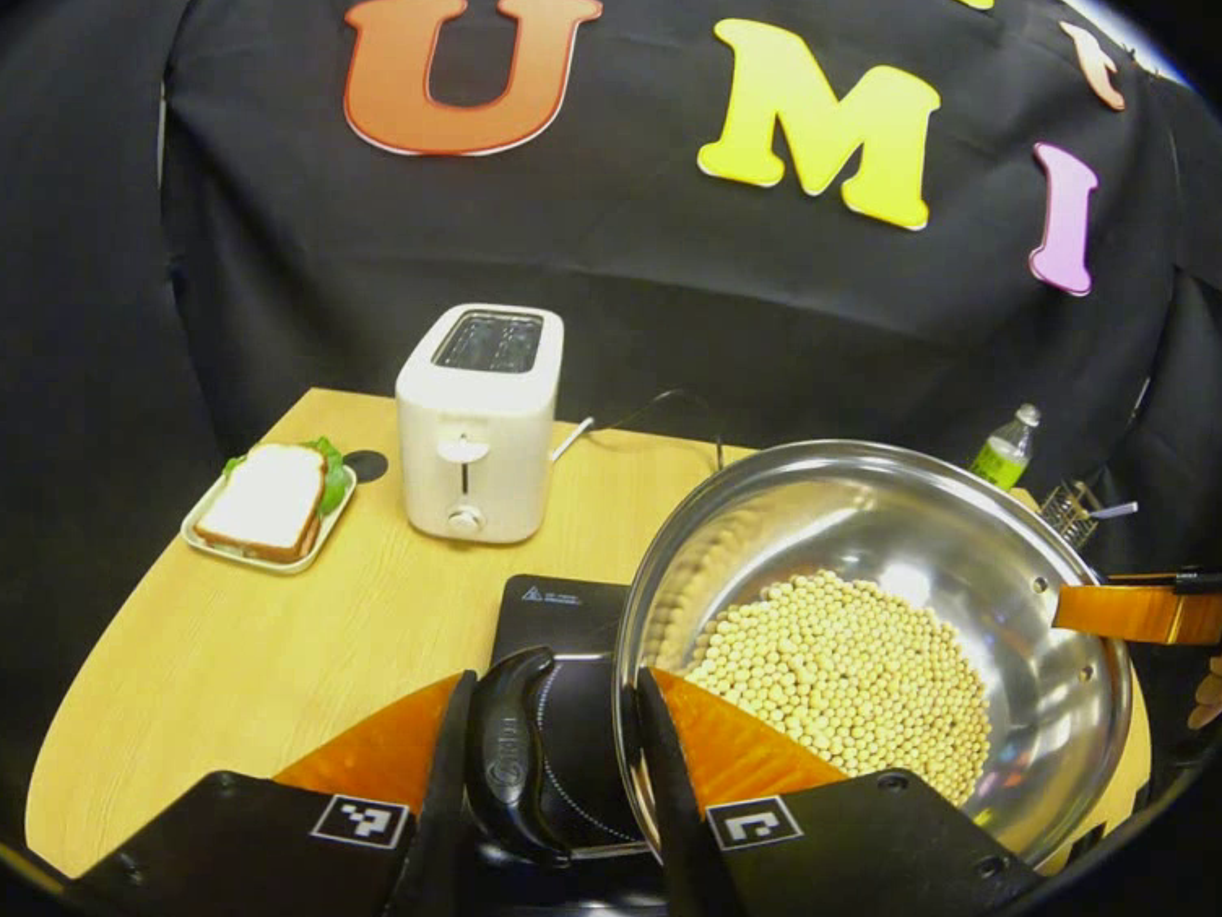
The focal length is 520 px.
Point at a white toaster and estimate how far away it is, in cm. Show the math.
Position in the image: (488, 355)
Edges: (399, 413), (551, 429)
Size in the image = sqrt((551 - 399)**2 + (429 - 413)**2) = 153 px
Physical size ~ 11.2 cm
Distance = focal length * physical size / size in the image = 520 * 11.2 / 153 = 38.1 cm
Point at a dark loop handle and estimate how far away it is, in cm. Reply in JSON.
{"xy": [502, 745], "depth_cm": 10.6}
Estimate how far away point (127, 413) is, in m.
0.499
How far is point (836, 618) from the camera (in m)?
0.217
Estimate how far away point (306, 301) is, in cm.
60.7
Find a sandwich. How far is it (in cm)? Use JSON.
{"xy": [264, 514], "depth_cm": 36.7}
